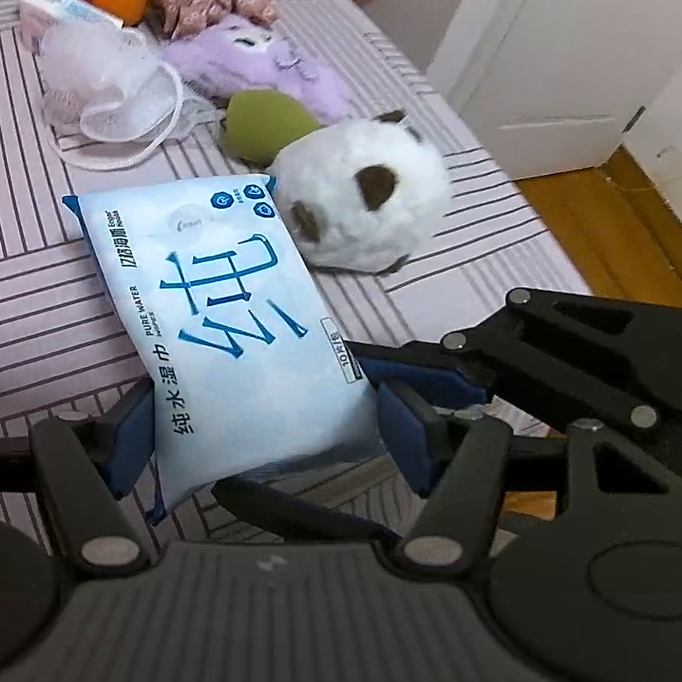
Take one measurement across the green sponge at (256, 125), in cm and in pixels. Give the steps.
Physical span ≈ 4.5 cm
Edges: (225, 150), (294, 98)
Span in the image = √((294 − 225)² + (150 − 98)²) = 86 px
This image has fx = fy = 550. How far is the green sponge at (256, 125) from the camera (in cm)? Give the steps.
Distance = focal length × physical span / span in the image = 550 × 4.5 / 86 = 28.8 cm
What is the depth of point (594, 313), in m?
0.144
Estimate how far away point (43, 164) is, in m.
0.262
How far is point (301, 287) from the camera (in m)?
0.172
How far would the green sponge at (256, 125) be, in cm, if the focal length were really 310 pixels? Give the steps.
Distance = focal length × physical span / span in the image = 310 × 4.5 / 86 = 16.2 cm
